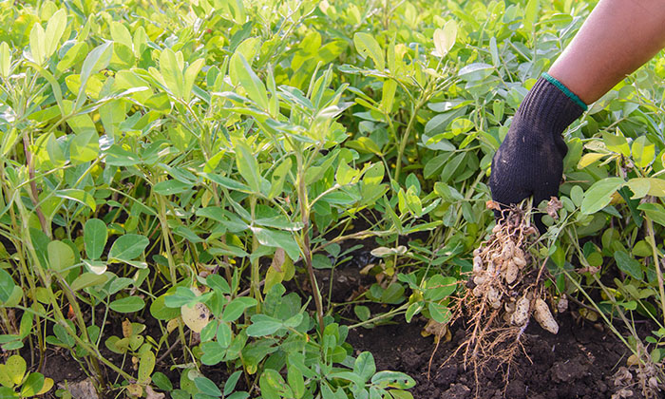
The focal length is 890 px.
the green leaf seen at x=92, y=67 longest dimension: 3 inches.
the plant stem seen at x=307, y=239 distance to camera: 37 inches.
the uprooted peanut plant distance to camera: 40 inches.
